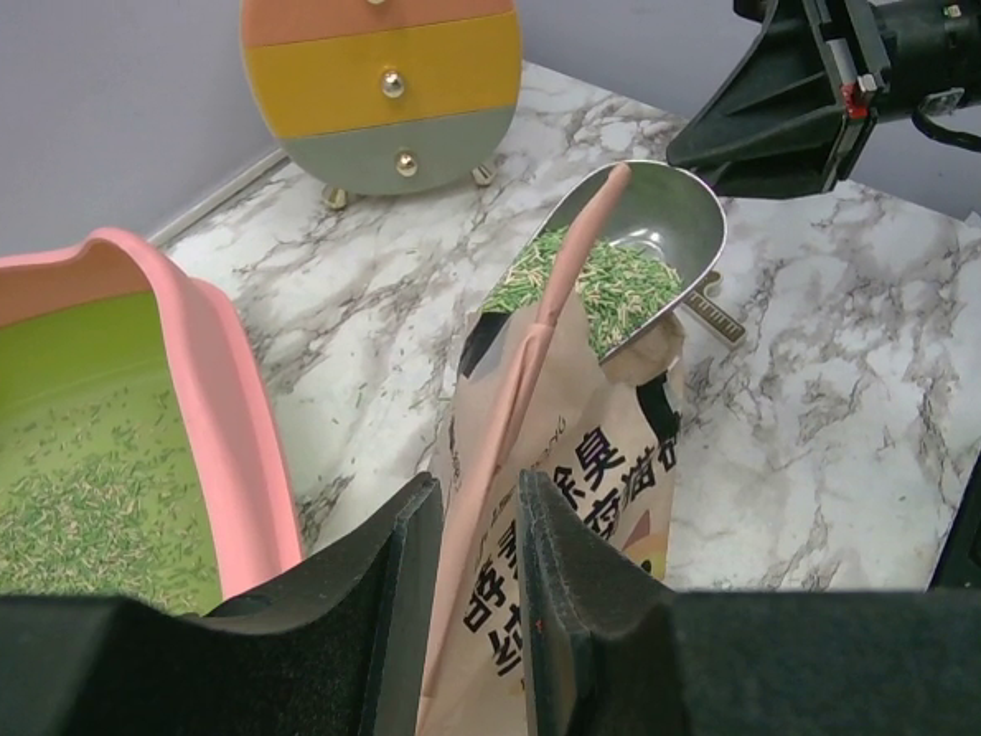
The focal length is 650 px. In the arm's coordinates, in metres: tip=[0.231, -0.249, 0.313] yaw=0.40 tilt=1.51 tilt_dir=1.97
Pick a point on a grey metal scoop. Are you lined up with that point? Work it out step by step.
Grey metal scoop: pixel (670, 215)
Going straight down, the gripper lands at: (496, 627)
Gap right in the picture ≈ 0.089 m
Gap up in the picture ≈ 0.196 m
Picture right, in the arm's axes = (cos(yaw), sin(yaw)) = (cos(0.40), sin(0.40)) = (0.921, 0.389)
Picture up, in the arm's axes = (-sin(yaw), cos(yaw)) = (-0.389, 0.921)
Move = gap right · picture right + gap up · picture up = 0.089 · (0.921, 0.389) + 0.196 · (-0.389, 0.921) = (0.006, 0.215) m
Target = tip + move = (0.231, -0.249) + (0.006, 0.215) = (0.237, -0.034) m
Distance to move = √(0.006² + 0.215²) = 0.215 m
Lined up (within 0.02 m)? 0.215 ≥ 0.02, so no
